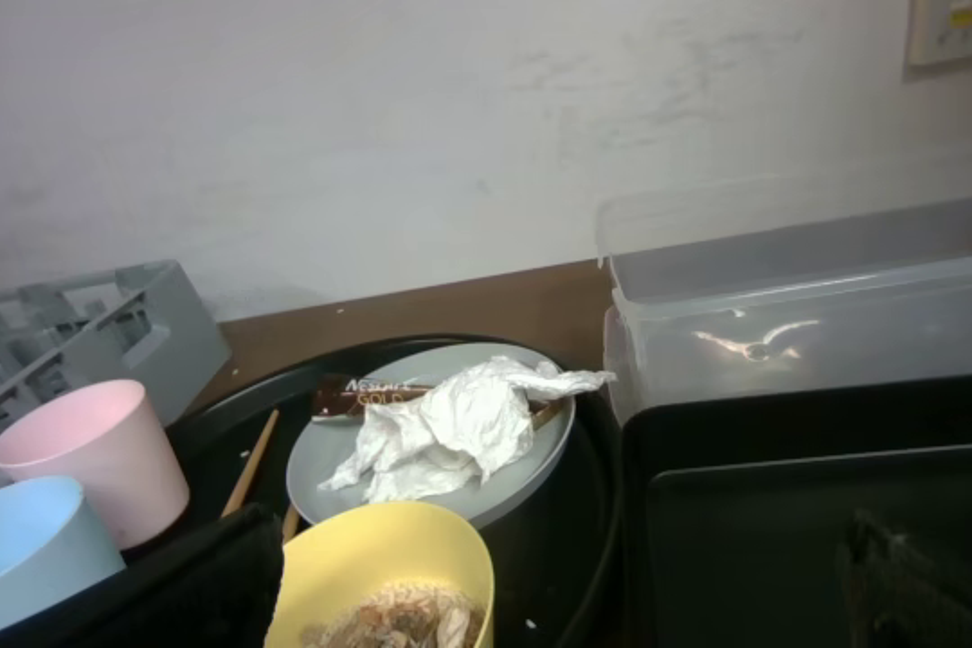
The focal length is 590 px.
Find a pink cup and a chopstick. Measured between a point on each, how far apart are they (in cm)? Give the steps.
Pink cup: at (143, 497), depth: about 34.2 cm
Chopstick: at (251, 470), depth: about 39.5 cm
Gap in the image plane: about 3.7 cm
Depth gap = 39.5 - 34.2 = 5.3 cm
Distance = sqrt(gap in the image plane^2 + depth gap^2) = sqrt(3.7^2 + 5.3^2) = 6.5 cm
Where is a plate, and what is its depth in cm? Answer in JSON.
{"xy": [486, 501], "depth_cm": 33.2}
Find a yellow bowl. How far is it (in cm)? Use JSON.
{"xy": [400, 540], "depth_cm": 28.1}
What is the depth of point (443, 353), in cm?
45.5
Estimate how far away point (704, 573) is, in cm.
27.4
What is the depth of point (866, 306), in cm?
29.1
